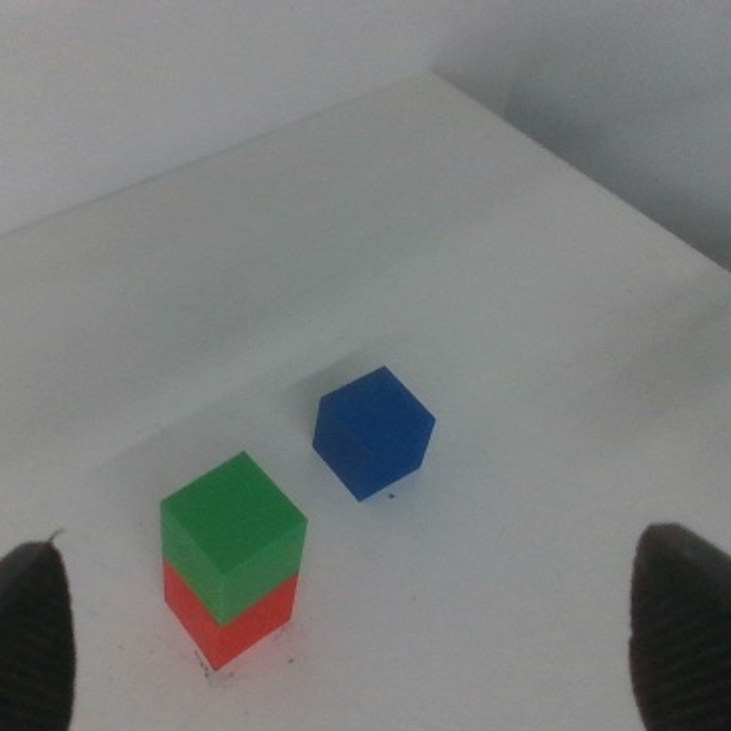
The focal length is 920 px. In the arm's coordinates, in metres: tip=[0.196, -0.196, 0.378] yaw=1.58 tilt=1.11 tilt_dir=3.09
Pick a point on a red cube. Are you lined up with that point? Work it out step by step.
Red cube: pixel (260, 622)
Spot straight below the gripper: below the image
Gap right in the image ≈ -0.001 m
Gap up in the image ≈ 0.160 m
Image right, in the arm's axes = (cos(yaw), sin(yaw)) = (cos(1.58), sin(1.58)) = (-0.009, 1.000)
Image up, in the arm's axes = (-sin(yaw), cos(yaw)) = (-1.000, -0.009)
Move = gap right × image right + gap up × image up = -0.001 × (-0.009, 1.000) + 0.160 × (-1.000, -0.009) = (-0.160, -0.002) m
Goal = tip + move = (0.196, -0.196) + (-0.160, -0.002) = (0.036, -0.198) m
Distance to move = √((-0.160)² + (-0.002)²) = 0.160 m
Lined up (within 0.02 m)? 0.160 ≥ 0.02, so no
